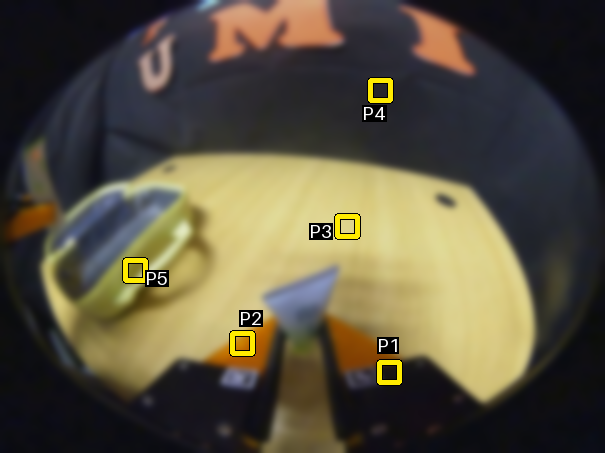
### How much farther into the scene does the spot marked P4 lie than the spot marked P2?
234 mm.

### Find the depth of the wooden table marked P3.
321 mm.

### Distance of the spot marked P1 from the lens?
60 mm.

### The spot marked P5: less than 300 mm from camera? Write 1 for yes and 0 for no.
1

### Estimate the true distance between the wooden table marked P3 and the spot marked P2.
260 mm.

